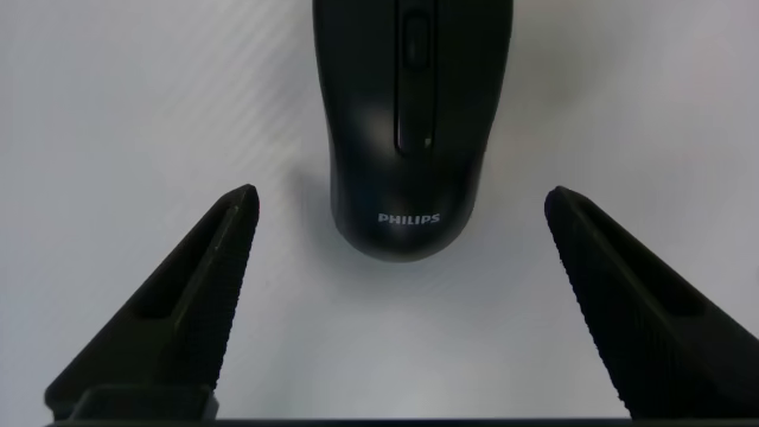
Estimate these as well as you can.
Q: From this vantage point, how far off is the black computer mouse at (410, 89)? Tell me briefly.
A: Looks like 111 millimeters.
